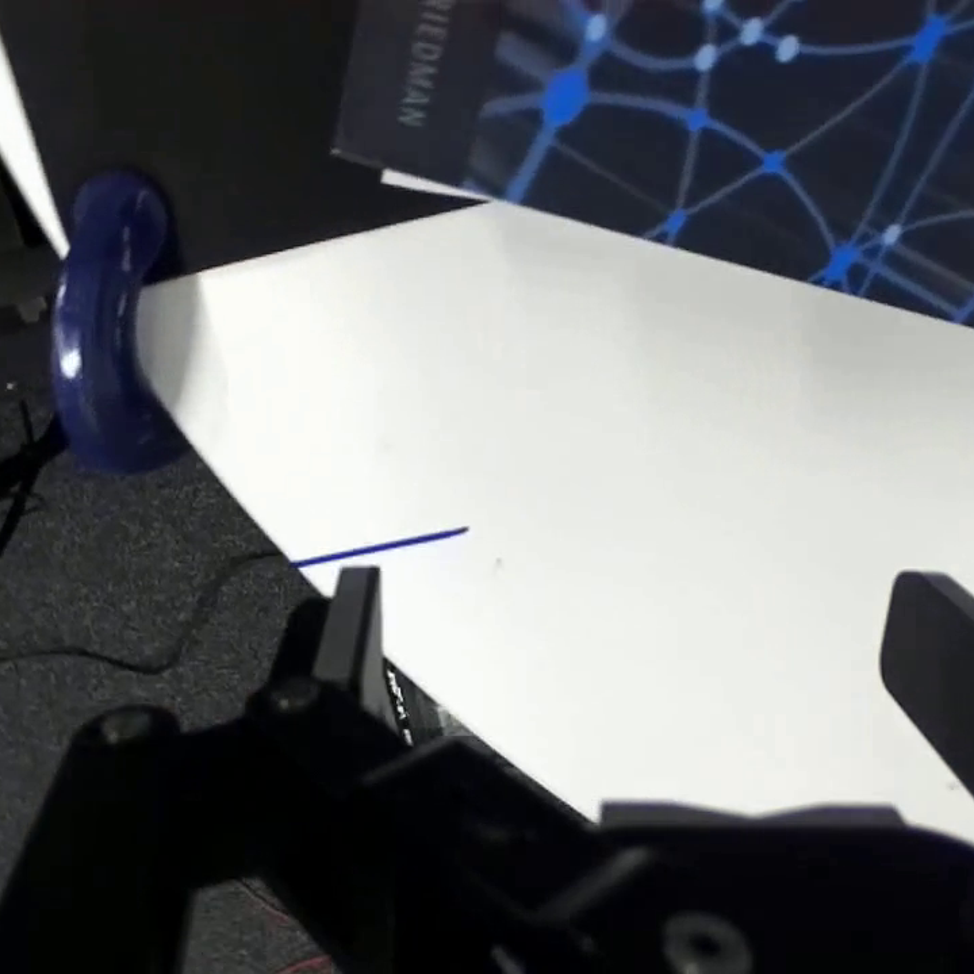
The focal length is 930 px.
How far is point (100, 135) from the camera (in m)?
0.28
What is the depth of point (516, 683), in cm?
33.5
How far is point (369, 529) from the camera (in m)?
0.32
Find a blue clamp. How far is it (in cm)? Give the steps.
Position in the image: (115, 421)
Endpoints: (100, 174), (124, 472)
Size in the image = sqrt((124 - 100)^2 + (472 - 174)^2) = 299 px
Physical size: about 9.4 cm
Distance from the camera = focal length * physical size / size in the image = 930 * 9.4 / 299 = 29.2 cm
